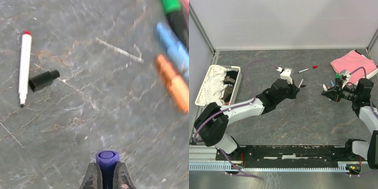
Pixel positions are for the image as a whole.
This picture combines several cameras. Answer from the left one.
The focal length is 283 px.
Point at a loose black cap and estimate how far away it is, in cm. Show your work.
Position in the image: (44, 79)
Edges: (29, 86), (58, 72)
Size in pixels = √((58 − 29)² + (86 − 72)²) = 32 px
Actual size ≈ 3.5 cm
Depth = focal length × actual size / size in pixels = 283 × 3.5 / 32 = 31.0 cm
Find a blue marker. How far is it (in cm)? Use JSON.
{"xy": [176, 50], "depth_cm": 38.1}
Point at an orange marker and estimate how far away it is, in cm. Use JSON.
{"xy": [176, 84], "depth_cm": 37.2}
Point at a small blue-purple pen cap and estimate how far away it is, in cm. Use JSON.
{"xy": [106, 162], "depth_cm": 13.6}
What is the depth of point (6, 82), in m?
0.287
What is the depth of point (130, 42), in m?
0.372
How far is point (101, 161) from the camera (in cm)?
13.9
